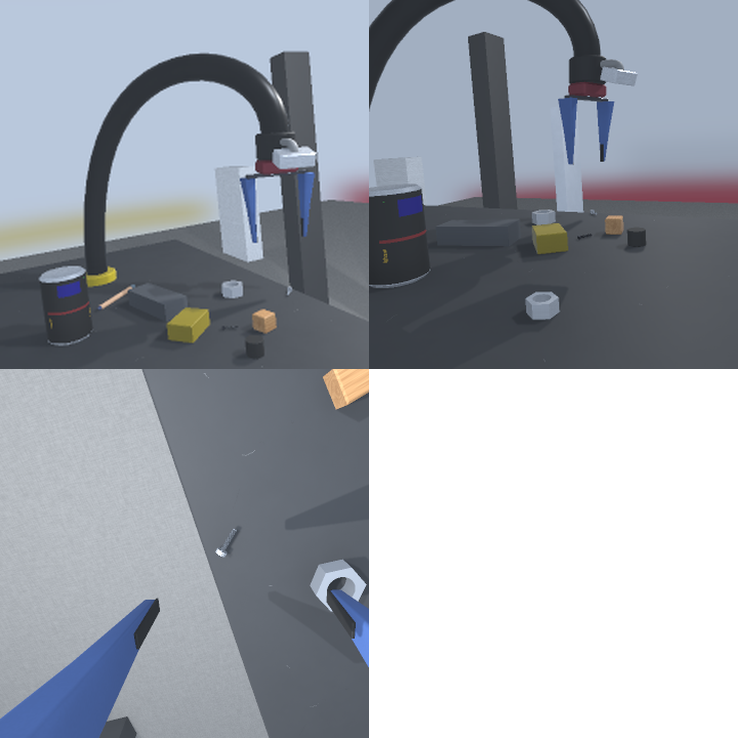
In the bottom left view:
Please tell me whether the point at (77, 541) or the bolt located at (223, 549) is farther from the camera.
Answer: the point at (77, 541)
Please tell me whether the point at (364, 596) or the cube located at (349, 384) is farther from the camera.
Answer: the point at (364, 596)
Please tell me whether the point at (288, 590) or the point at (359, 390) is farther from the camera.
Answer: the point at (288, 590)
Please tell me whether the nut located at (333, 572) or the point at (54, 380) is farther from the camera.
Answer: the point at (54, 380)
Please tell me whether the point at (359, 697) or the point at (333, 390) is farther from the camera.
Answer: the point at (359, 697)
Q: distance between the bolt located at (223, 549) and the nut located at (333, 572)?
Answer: 9.7 centimetres
